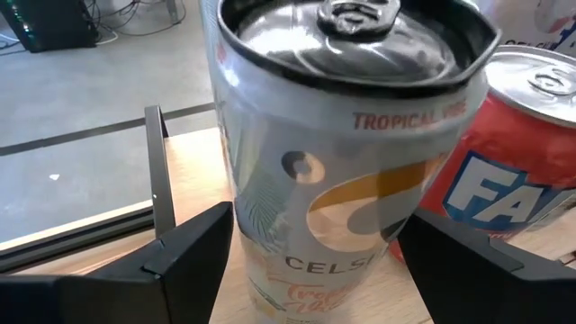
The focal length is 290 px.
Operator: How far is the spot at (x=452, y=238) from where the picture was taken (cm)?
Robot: Around 7.4cm.
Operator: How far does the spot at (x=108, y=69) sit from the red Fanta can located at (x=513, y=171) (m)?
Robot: Best guess: 2.492m.
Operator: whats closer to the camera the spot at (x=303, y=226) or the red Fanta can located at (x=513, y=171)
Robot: The nearer one is the spot at (x=303, y=226).
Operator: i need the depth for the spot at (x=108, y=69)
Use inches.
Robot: I'd say 81.3in.
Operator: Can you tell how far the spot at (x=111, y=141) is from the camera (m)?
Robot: Its depth is about 1.604m.
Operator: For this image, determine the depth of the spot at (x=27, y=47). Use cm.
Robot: The camera is 215.0cm from the spot at (x=27, y=47).
